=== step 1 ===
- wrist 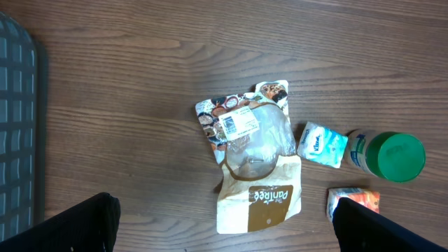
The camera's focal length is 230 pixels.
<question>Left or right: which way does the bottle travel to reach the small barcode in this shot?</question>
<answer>Left.</answer>
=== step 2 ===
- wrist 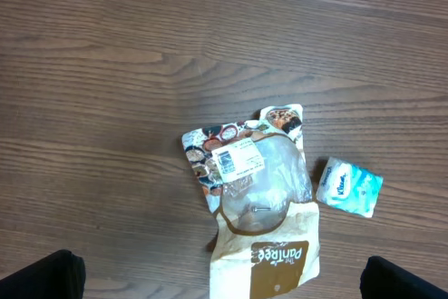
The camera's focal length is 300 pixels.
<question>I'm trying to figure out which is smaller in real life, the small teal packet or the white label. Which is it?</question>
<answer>The white label.</answer>
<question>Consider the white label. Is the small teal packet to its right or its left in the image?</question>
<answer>Right.</answer>
